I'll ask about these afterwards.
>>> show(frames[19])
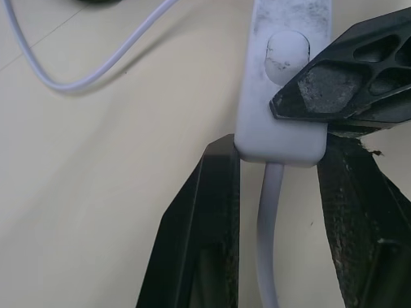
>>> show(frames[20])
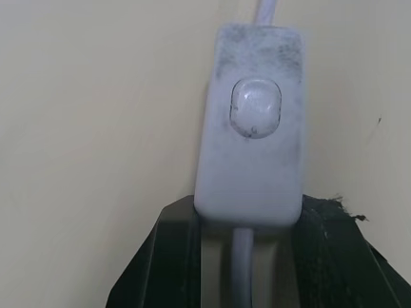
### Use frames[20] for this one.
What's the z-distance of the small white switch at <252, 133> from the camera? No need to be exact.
About 3 inches

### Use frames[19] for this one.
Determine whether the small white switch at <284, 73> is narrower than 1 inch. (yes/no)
Yes

